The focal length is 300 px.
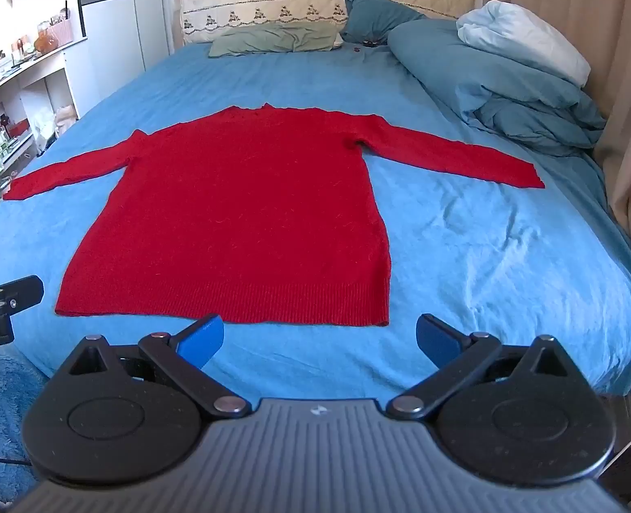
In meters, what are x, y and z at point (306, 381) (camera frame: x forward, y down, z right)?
(0.268, 0.118, -0.009)

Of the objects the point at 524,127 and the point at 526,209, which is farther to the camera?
the point at 524,127

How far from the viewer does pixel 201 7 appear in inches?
49.62

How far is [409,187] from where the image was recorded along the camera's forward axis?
0.488m

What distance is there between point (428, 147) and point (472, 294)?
0.374 m

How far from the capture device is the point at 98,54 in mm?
853

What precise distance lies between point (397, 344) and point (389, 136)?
46.8cm

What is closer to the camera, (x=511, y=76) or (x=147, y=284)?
(x=147, y=284)

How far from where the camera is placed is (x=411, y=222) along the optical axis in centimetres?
42.5

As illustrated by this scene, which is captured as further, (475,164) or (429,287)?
(475,164)

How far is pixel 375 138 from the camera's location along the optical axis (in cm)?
59.1

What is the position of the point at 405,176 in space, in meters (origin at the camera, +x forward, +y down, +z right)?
(0.514, -0.145, 0.162)

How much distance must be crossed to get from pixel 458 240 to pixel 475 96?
0.480 metres

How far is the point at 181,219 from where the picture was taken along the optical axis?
410 millimetres

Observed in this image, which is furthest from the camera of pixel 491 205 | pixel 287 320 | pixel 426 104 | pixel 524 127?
pixel 426 104

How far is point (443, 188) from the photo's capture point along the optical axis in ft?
1.612

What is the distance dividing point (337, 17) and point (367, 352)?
177.2 cm

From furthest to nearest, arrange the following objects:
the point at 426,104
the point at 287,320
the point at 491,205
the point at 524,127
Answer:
1. the point at 426,104
2. the point at 524,127
3. the point at 491,205
4. the point at 287,320

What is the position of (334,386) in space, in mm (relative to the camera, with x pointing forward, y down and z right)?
(265, 123, 18)

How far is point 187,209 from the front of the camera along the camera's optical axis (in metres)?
0.427

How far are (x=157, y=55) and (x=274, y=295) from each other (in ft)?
6.348

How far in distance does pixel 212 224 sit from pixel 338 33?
154.5 cm

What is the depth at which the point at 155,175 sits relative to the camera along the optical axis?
1.627ft
